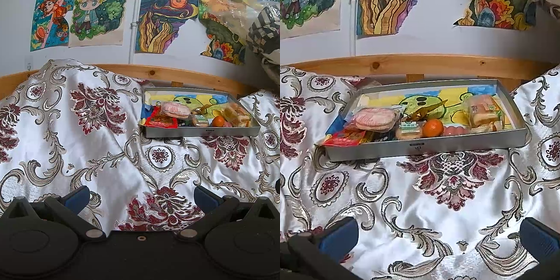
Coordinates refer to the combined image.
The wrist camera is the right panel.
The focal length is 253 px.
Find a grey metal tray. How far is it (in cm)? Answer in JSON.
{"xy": [470, 141], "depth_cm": 40.8}
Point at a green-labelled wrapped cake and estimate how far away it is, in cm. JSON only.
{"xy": [409, 130], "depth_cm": 42.2}
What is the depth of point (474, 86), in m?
0.61
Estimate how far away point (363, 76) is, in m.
0.64
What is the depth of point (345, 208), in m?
0.34
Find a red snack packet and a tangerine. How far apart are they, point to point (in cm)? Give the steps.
Red snack packet: at (346, 138), depth ≈ 42.5 cm
Tangerine: at (433, 128), depth ≈ 39.7 cm
Gap in the image plane ≈ 15.5 cm
Depth gap = 42.5 − 39.7 = 2.8 cm
Total distance = √(gap in the image plane² + depth gap²) = √(15.5² + 2.8²) = 15.8 cm
